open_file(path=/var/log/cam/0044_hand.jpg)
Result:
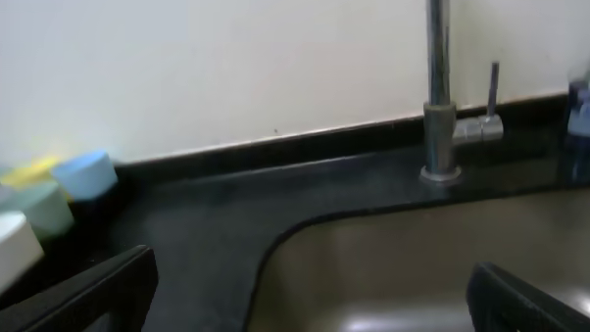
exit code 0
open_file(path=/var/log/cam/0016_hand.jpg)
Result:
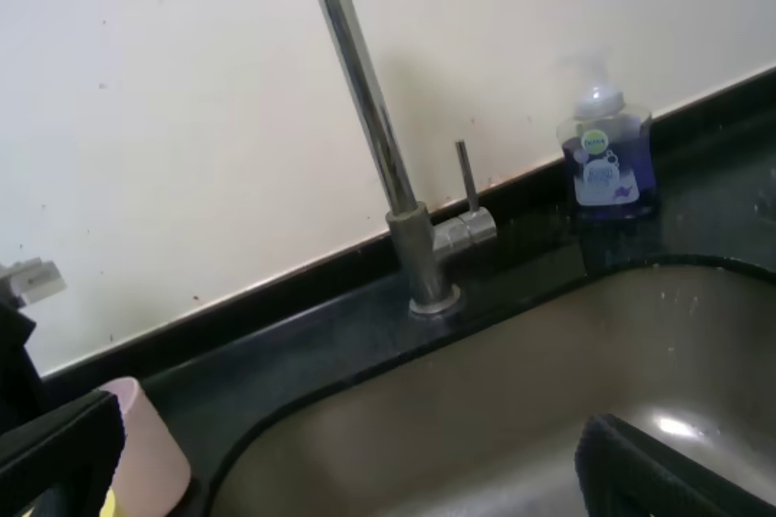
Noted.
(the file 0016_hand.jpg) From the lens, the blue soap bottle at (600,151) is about 371 millimeters away.
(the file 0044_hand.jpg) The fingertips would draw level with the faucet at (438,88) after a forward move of 248 millimeters.
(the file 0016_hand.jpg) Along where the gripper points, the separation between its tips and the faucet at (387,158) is 258 millimeters.
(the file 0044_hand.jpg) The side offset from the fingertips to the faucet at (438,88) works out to 109 millimeters to the right.
